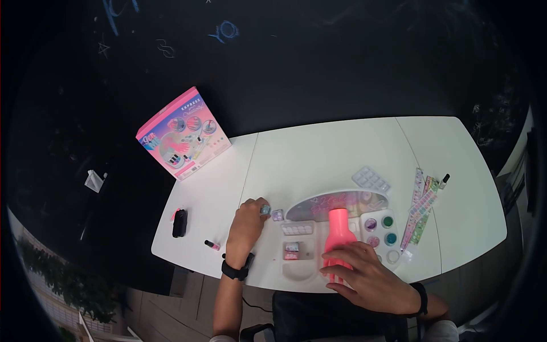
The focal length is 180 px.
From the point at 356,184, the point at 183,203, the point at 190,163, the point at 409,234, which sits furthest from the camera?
the point at 190,163

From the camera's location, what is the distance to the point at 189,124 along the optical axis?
1.973 ft

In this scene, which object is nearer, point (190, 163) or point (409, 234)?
point (409, 234)

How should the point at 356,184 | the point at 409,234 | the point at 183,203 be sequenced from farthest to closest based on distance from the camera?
1. the point at 183,203
2. the point at 356,184
3. the point at 409,234

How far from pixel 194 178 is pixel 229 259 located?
0.456m

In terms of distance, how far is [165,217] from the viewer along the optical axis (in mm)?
618

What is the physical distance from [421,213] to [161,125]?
88.6 cm

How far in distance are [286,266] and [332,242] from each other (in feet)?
0.409

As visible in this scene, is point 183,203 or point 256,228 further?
point 183,203

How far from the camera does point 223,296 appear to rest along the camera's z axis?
0.315 meters

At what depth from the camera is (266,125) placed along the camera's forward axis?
693 mm

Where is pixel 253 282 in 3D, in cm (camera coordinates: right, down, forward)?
(-4.7, 28.3, 38.4)

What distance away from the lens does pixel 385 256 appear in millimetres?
286

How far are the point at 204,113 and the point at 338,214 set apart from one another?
0.570 m

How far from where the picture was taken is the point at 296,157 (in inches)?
23.39

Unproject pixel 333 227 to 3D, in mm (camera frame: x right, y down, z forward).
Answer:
(133, 119, 350)

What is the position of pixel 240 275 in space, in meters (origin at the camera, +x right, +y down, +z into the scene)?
(-0.068, 0.225, 0.330)

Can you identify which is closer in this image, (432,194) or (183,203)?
(432,194)

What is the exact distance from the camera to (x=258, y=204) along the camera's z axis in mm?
424

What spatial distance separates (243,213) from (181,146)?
1.424 ft

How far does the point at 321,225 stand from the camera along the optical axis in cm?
40.2

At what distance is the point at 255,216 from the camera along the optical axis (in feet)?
1.279

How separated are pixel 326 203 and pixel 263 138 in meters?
0.456
